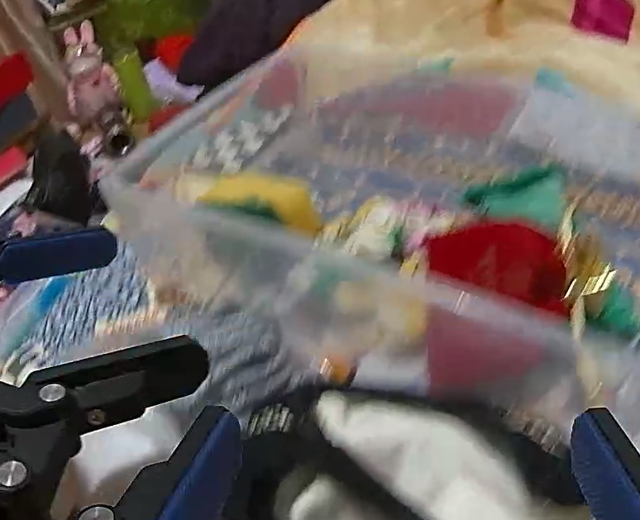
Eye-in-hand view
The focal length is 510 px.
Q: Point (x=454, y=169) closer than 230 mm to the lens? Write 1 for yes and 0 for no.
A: 0
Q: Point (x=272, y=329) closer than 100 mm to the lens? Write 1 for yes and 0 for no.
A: 0
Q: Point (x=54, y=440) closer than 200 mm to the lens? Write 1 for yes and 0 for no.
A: 1
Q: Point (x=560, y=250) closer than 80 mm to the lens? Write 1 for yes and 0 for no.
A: 0
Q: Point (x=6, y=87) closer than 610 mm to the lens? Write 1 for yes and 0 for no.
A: 0
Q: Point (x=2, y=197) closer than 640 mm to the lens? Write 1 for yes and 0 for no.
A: 0
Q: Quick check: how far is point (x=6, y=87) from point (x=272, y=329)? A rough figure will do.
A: 1182 mm
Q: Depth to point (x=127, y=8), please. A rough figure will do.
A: 1445 mm
